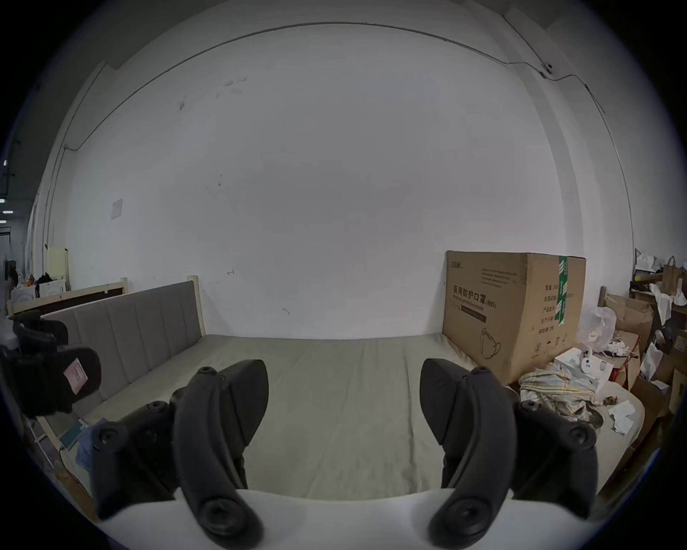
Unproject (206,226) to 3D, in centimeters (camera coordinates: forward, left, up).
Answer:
(103.2, 82.8, 29.8)

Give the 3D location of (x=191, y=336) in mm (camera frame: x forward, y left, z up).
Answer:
(938, 884, -354)

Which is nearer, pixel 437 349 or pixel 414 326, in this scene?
pixel 437 349

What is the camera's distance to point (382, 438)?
0.418 metres

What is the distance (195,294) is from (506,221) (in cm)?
205.4

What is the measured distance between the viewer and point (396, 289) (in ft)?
3.620

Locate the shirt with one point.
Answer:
(556, 386)

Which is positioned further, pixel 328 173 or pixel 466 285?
pixel 328 173

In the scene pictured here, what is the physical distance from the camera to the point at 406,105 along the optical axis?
3.153ft

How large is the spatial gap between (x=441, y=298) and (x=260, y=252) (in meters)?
1.080

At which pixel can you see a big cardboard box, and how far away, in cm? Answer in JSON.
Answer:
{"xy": [512, 315], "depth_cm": 55.7}

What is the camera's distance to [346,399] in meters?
0.593

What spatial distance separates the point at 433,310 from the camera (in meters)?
1.124

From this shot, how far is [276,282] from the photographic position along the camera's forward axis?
3.557 ft

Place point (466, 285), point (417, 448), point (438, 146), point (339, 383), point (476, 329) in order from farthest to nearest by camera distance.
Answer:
point (438, 146) → point (466, 285) → point (476, 329) → point (339, 383) → point (417, 448)

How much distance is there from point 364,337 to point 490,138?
5.304ft

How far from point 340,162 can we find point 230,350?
1.167 metres

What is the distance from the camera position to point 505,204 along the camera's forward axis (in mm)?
1036

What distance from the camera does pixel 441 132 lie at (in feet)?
3.222
